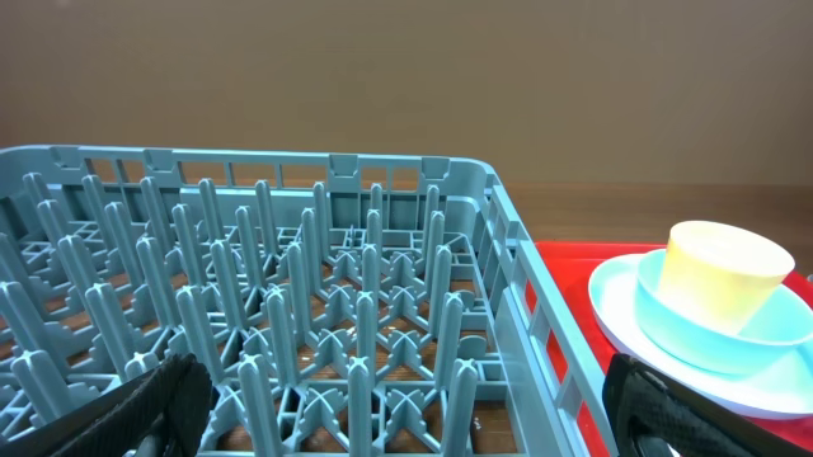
Q1. How far would the fingers have to move in a straight line to touch the blue plate located at 769,394?
A1. The blue plate located at 769,394 lies roughly 34 centimetres from the fingertips.

